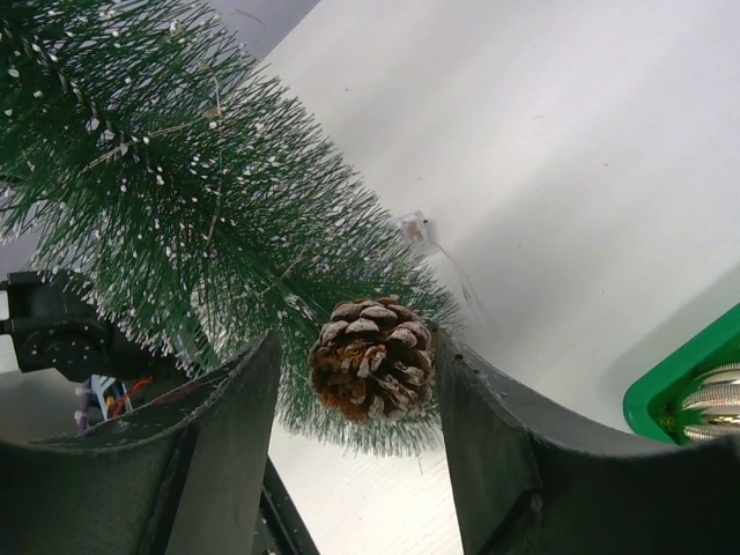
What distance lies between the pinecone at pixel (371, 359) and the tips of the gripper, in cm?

About 0.7 cm

